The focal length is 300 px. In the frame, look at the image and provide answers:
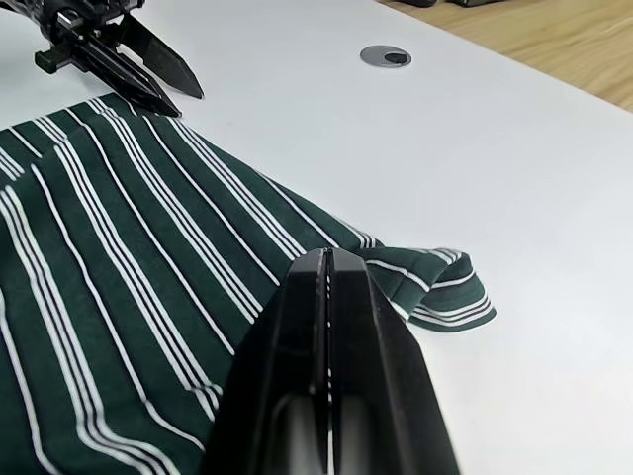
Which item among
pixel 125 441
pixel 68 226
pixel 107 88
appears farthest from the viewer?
pixel 107 88

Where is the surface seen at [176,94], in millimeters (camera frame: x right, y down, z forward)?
(-140, -156, 297)

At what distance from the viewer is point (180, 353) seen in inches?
6.16

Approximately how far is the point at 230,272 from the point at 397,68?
12.13 inches

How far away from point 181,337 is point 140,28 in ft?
1.024

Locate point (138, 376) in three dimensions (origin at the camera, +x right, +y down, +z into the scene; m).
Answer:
(-0.090, 0.062, 0.150)

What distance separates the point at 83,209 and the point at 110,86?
14.8 cm

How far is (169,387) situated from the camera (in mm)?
148

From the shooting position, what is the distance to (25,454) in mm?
131

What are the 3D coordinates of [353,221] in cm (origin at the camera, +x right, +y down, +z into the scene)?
(2.4, -2.2, 20.8)

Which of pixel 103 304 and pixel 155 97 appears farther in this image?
pixel 155 97

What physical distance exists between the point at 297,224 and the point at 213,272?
2.39 inches

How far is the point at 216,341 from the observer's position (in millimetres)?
159

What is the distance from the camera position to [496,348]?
0.530ft

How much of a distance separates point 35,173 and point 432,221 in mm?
285

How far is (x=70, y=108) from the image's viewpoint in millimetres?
271

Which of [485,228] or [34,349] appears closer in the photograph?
[34,349]

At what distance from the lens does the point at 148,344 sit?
0.517 ft

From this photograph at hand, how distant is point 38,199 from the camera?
0.202m

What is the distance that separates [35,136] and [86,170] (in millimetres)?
79

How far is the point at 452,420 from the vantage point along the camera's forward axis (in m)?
0.145

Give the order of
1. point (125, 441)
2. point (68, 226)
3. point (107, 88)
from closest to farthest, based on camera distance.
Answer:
point (125, 441), point (68, 226), point (107, 88)
